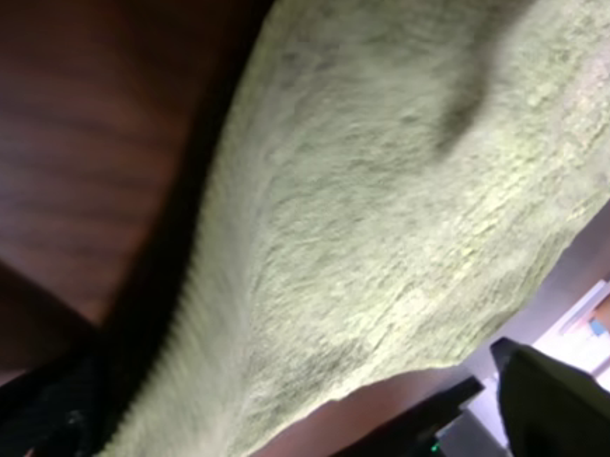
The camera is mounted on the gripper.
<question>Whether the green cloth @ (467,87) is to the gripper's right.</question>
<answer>Yes</answer>
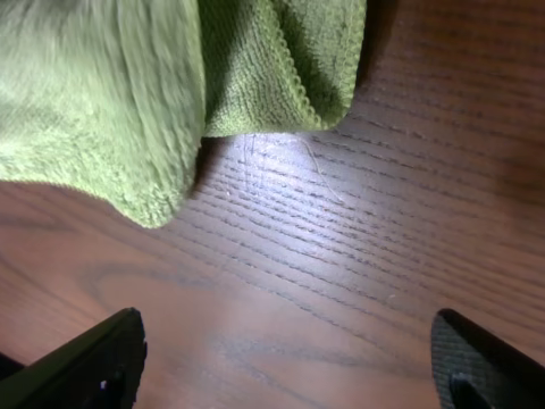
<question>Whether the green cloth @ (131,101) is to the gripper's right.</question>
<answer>No</answer>
